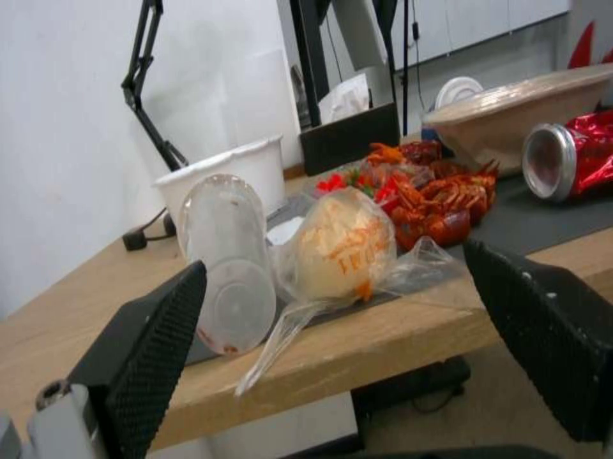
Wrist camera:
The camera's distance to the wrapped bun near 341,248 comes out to 8 inches.
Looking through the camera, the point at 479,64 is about 111 inches away.
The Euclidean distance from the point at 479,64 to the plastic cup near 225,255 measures 129 inches.
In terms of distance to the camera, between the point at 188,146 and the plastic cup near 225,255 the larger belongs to the point at 188,146.
